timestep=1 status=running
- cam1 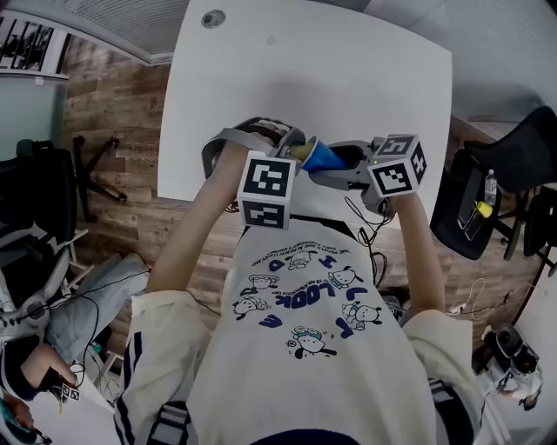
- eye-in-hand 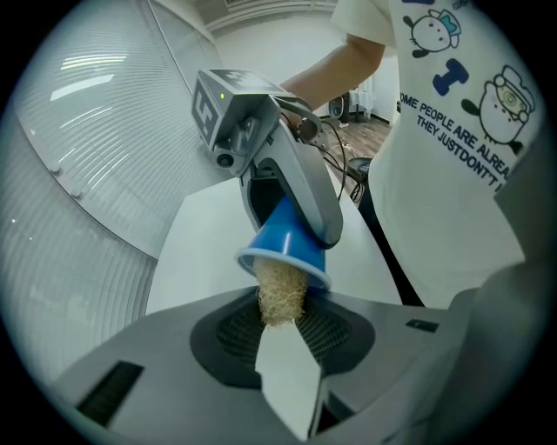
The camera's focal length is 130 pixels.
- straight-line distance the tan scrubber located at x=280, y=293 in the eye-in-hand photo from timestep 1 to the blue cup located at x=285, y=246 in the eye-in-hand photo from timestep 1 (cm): 3.9
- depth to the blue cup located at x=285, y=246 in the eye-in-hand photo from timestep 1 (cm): 7.4
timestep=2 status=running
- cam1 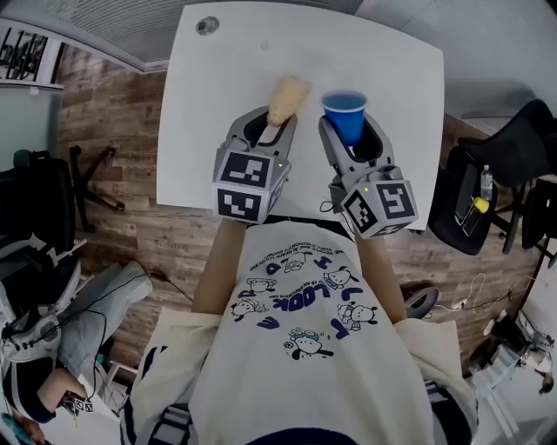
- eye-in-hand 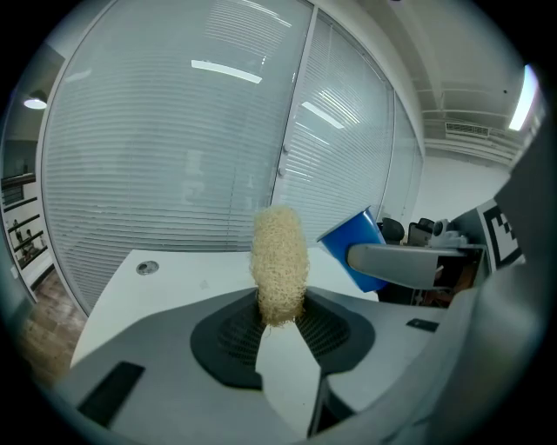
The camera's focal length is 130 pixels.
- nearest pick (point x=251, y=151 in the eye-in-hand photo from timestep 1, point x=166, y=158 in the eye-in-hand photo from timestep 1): point x=251, y=151 in the eye-in-hand photo from timestep 1
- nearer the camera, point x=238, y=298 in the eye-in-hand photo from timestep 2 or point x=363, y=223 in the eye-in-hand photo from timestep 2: point x=238, y=298 in the eye-in-hand photo from timestep 2
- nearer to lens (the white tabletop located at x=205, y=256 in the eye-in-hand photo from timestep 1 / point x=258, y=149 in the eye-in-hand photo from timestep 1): point x=258, y=149 in the eye-in-hand photo from timestep 1
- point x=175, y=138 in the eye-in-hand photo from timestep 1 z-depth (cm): 54.7
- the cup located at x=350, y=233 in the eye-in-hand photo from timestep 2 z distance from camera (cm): 10.1
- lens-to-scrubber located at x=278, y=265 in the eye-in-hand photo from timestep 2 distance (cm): 9.0
